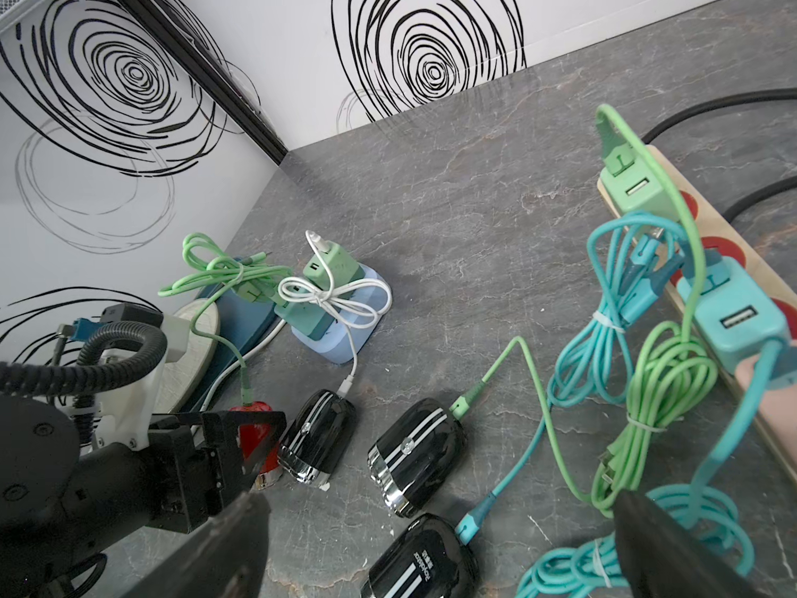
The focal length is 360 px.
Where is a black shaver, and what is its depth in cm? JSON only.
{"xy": [416, 455], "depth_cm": 24.2}
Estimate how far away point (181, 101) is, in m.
0.673
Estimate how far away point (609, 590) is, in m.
0.186
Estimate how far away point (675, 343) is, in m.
0.176
